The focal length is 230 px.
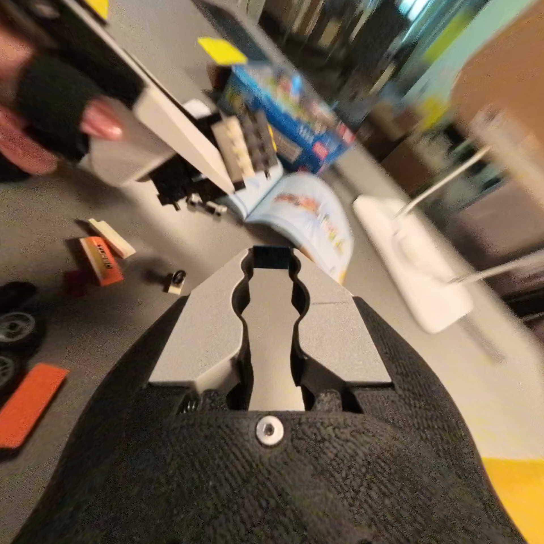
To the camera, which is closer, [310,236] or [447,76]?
[310,236]

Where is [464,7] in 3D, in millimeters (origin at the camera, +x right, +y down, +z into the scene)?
(3440, -4720, 4077)

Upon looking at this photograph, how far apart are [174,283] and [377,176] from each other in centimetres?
46.5

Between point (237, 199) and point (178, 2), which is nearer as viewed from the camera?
point (237, 199)

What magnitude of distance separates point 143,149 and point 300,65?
3.728 meters

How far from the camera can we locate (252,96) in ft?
0.900

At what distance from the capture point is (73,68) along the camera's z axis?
3.87 inches

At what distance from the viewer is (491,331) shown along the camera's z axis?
390 millimetres

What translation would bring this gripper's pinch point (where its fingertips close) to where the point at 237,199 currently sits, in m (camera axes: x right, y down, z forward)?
(-0.033, -0.055, 0.064)

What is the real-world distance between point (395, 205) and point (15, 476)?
1.731 ft

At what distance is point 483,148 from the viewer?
265mm

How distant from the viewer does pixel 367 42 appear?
8.852ft

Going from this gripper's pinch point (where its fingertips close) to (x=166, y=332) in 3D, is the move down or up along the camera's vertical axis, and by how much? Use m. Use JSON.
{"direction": "down", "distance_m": 0.035}

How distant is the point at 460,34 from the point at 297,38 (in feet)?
11.744

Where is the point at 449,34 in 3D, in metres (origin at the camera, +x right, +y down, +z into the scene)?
(3.392, -4.528, 4.355)

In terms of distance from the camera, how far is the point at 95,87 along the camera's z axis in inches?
4.04

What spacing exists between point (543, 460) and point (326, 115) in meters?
0.422

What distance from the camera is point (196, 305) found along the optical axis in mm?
91

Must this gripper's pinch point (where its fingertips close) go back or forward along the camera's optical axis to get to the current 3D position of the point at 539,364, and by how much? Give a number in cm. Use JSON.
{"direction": "forward", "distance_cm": 27.0}

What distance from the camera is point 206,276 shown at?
0.184 m

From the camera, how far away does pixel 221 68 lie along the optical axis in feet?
0.934

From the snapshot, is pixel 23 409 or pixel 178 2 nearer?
pixel 23 409

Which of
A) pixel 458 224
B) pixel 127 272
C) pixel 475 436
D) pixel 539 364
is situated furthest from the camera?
pixel 458 224

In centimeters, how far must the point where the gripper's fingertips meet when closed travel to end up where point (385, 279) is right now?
22.0

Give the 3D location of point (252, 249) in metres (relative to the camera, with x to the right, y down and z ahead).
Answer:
(-0.013, -0.015, 0.152)

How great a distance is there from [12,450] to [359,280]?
294 millimetres

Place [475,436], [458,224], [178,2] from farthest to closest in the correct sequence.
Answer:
[458,224]
[178,2]
[475,436]
